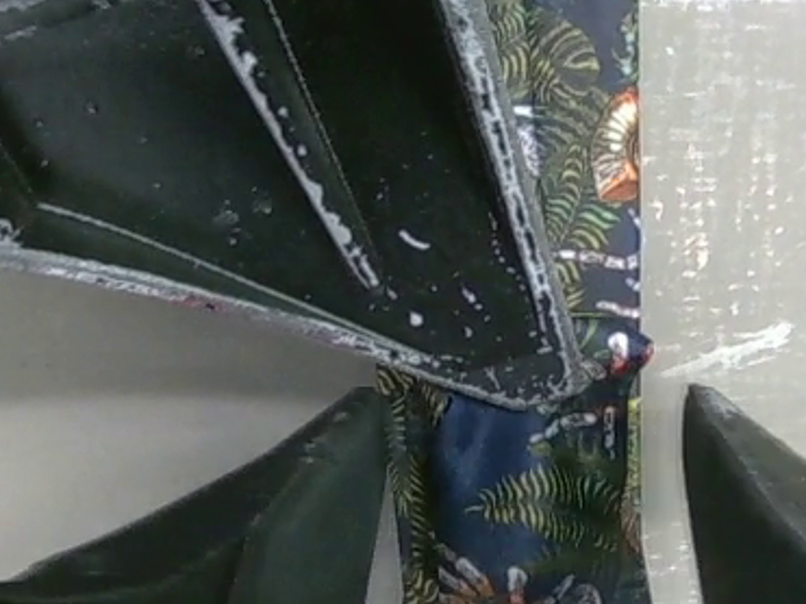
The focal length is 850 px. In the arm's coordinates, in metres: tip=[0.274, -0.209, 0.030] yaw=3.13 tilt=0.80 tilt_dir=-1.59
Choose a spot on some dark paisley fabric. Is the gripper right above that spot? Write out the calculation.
Dark paisley fabric: at (518, 505)
Going straight down, the gripper lands at: (531, 410)
Error right in the picture ≈ -0.003 m
Error up in the picture ≈ -0.012 m
Picture right, in the arm's axes = (cos(yaw), sin(yaw)) = (cos(3.13), sin(3.13)) = (-1.000, 0.012)
Picture up, in the arm's axes = (-sin(yaw), cos(yaw)) = (-0.012, -1.000)
Move = error right × picture right + error up × picture up = -0.003 × (-1.000, 0.012) + (-0.012) × (-0.012, -1.000) = (0.003, 0.012) m
New position = tip + move = (0.274, -0.209) + (0.003, 0.012) = (0.277, -0.197) m
Length of the move = √(0.003² + 0.012²) = 0.012 m
Lined up (within 0.02 m)? 0.012 < 0.02, so yes
